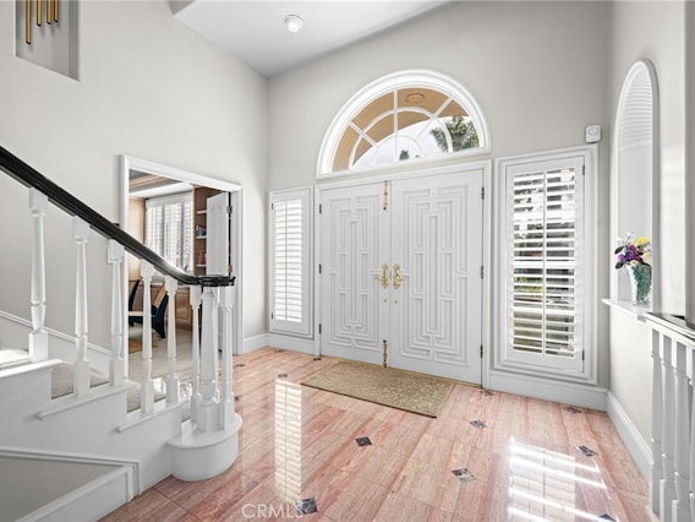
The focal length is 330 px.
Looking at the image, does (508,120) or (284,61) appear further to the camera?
(284,61)

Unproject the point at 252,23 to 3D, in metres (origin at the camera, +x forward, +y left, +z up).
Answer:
(3.43, 0.99, 2.46)

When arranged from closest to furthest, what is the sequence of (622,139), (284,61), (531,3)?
(622,139)
(531,3)
(284,61)

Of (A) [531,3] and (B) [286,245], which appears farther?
(B) [286,245]

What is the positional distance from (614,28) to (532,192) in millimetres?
1257

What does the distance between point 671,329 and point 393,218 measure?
247 cm

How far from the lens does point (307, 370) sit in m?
3.50

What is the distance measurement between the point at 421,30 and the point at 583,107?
5.70 feet

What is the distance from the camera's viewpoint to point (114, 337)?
1.60 m

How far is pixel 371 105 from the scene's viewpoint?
3841 millimetres

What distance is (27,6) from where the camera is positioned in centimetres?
245

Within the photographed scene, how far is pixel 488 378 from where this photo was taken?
3.05m

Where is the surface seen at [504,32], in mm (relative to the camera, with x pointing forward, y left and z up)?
(3020, -1408, 2049)

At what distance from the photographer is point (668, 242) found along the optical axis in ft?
5.39

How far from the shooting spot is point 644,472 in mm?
1853

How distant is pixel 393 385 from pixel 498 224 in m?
1.74

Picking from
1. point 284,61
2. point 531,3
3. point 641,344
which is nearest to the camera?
point 641,344

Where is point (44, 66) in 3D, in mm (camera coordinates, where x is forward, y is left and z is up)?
(2532, 2357, 1508)

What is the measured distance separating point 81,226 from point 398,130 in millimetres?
3068

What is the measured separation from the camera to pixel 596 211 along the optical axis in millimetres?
2645

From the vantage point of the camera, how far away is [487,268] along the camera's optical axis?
3.03m

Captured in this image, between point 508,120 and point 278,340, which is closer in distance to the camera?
point 508,120

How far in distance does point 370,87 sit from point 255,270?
8.41 ft
